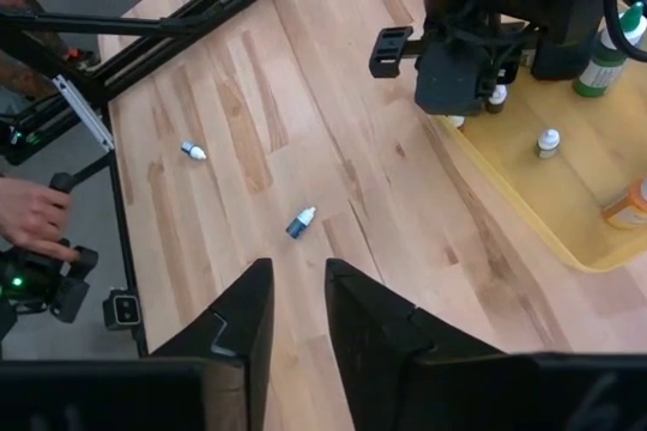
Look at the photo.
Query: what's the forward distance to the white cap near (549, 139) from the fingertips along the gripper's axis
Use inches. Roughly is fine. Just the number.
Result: 12
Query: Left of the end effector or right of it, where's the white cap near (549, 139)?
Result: right
